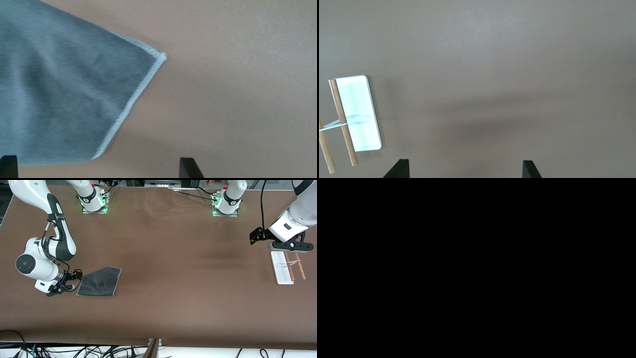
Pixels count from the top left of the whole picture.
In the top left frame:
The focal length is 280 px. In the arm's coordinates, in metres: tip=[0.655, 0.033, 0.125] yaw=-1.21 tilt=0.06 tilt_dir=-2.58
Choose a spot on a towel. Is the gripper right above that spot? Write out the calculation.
Towel: pixel (9, 82)
Going straight down, the gripper lands at: (106, 100)
Offset right in the picture ≈ -0.096 m
Offset up in the picture ≈ 0.021 m
Picture right, in the arm's axes = (cos(yaw), sin(yaw)) = (cos(-1.21), sin(-1.21)) = (0.353, -0.936)
Picture up, in the arm's axes = (-sin(yaw), cos(yaw)) = (0.936, 0.353)
Move = offset right × picture right + offset up × picture up = -0.096 × (0.353, -0.936) + 0.021 × (0.936, 0.353) = (-0.014, 0.097) m
Goal = tip + move = (0.655, 0.033) + (-0.014, 0.097) = (0.641, 0.130) m
Length of the move = √((-0.014)² + 0.097²) = 0.098 m
Lined up (within 0.02 m)? 0.098 ≥ 0.02, so no
